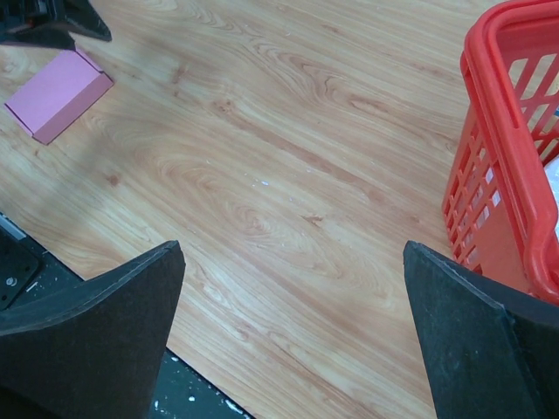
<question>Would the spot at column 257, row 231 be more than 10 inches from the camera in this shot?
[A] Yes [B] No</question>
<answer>A</answer>
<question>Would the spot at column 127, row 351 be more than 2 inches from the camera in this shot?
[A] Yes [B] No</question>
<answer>A</answer>
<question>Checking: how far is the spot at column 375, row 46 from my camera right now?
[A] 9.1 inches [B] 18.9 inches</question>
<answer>B</answer>
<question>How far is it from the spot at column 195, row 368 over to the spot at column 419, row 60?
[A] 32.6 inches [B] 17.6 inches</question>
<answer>B</answer>
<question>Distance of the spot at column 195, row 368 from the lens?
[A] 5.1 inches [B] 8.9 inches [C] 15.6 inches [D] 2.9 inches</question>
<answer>C</answer>
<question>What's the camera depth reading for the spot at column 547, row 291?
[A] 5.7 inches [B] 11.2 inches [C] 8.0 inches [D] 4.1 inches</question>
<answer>A</answer>
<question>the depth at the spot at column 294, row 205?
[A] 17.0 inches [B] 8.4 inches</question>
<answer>A</answer>
